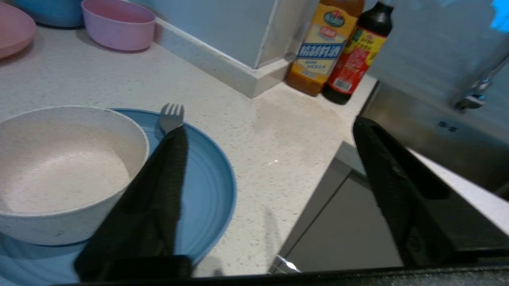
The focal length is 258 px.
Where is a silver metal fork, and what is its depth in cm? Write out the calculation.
Position in the image: (171, 117)
Opposite edges: (158, 118), (183, 120)
Apparent size = sqrt((183 - 158)^2 + (120 - 118)^2) = 25 px
Physical size: about 2.8 cm
Distance from the camera = focal length * physical size / apparent size = 258 * 2.8 / 25 = 28.9 cm
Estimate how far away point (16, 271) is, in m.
0.169
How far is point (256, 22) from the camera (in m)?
0.389
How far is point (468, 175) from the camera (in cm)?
79.8
